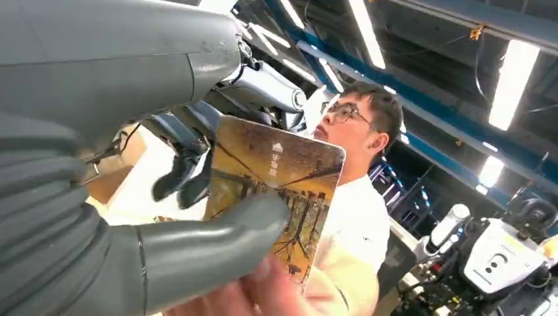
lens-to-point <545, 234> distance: 1.5 meters
